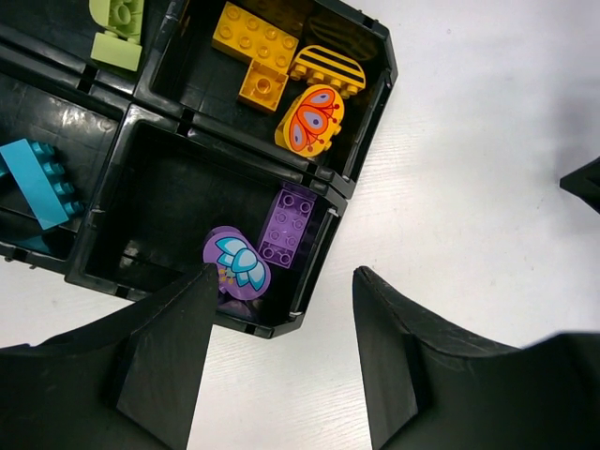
How far forward of the tool tip is the purple brick at pixel x=284, y=229, along the tool axis? -> Estimated 12.0 centimeters.
How far forward of the tool tip is the small teal plastic brick at pixel x=30, y=161, along the tool axis? -> Estimated 11.7 centimeters.
Am I to the right of the small teal plastic brick at pixel x=30, y=161, meaning I should slide left? -> yes
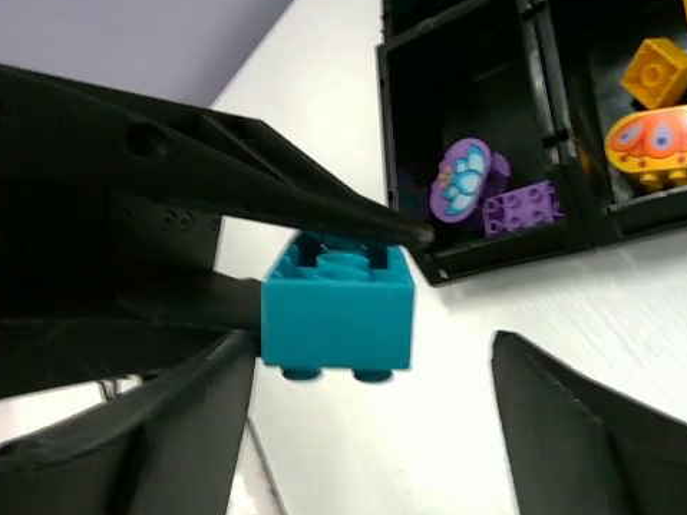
How far forward of the tool tip is the purple brick, along the tool axis? -> Estimated 20.0 centimeters.
Am I to the right of the purple brick, meaning I should slide left? -> no
